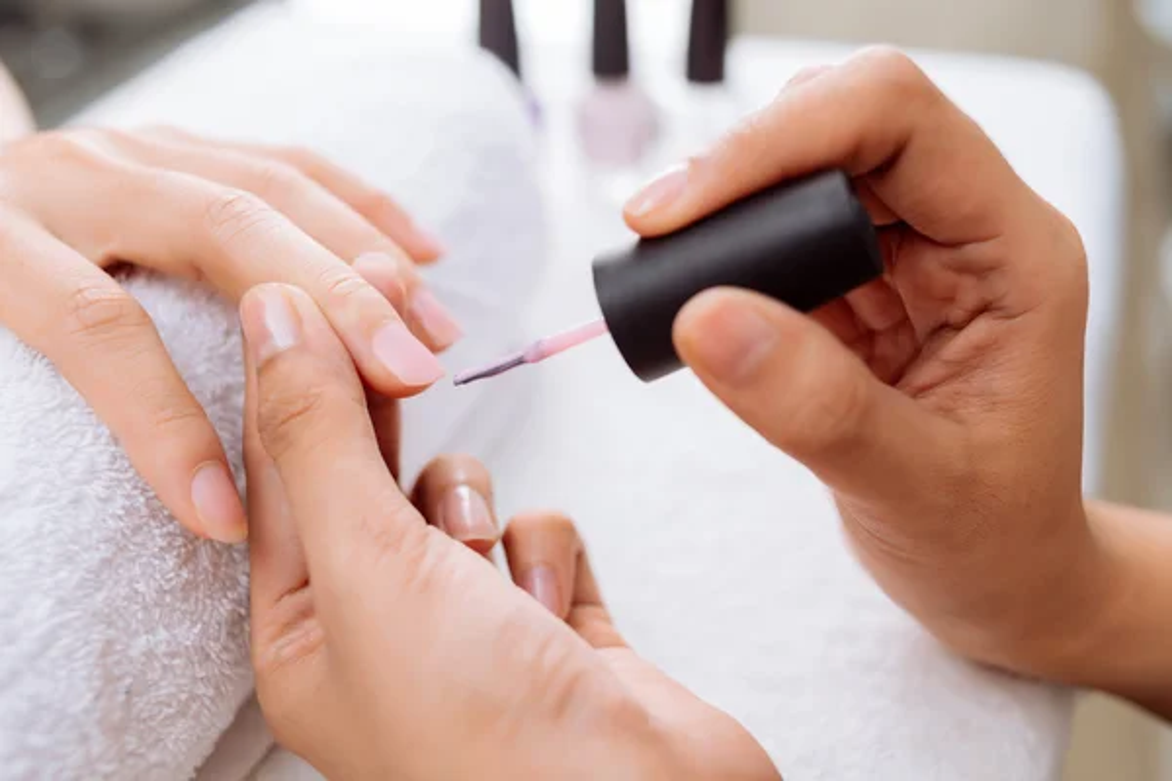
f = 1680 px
Prompt: Find the distance between the nail polish brush and the camera.
Response: 24.0 centimetres

Prompt: What's the real length of the nail polish brush, longest dimension?
Response: 6.3 centimetres

